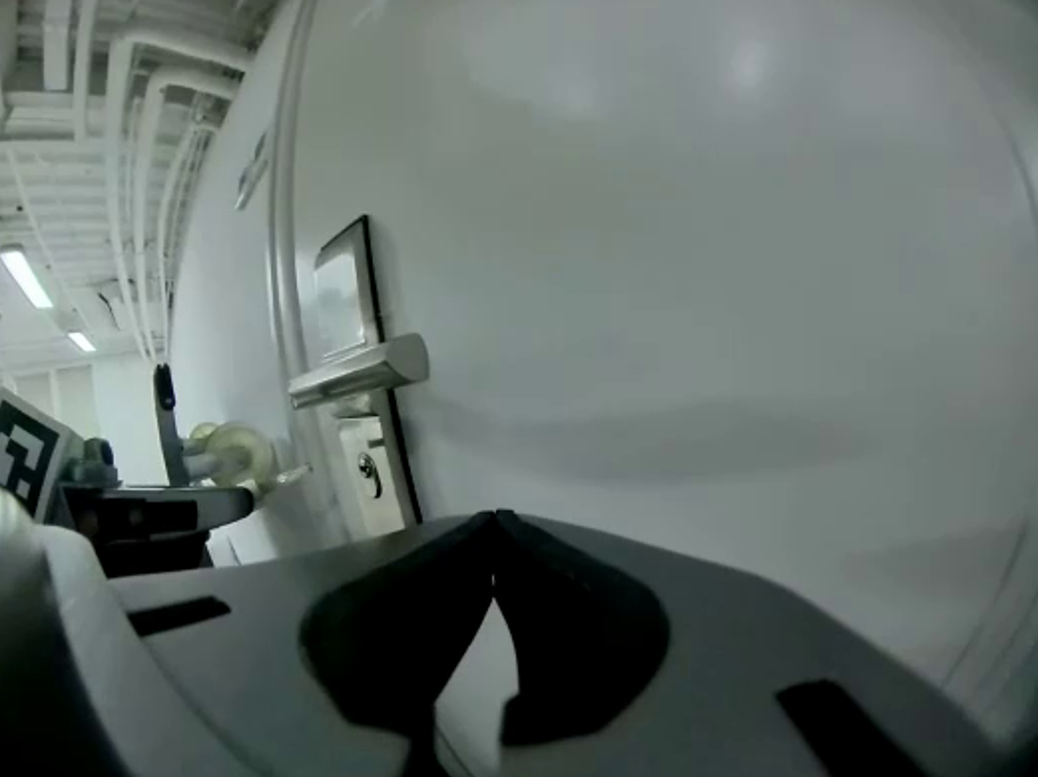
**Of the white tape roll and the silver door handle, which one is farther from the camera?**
the white tape roll

